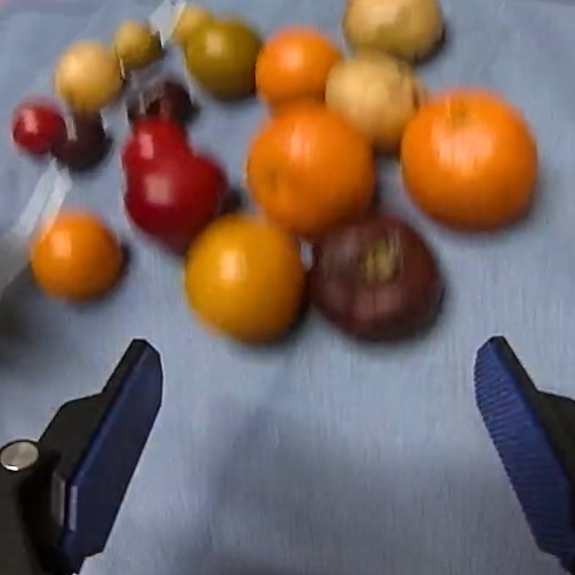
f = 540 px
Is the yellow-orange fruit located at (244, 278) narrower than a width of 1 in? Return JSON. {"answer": false}
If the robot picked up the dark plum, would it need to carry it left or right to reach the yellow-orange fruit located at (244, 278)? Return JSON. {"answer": "left"}
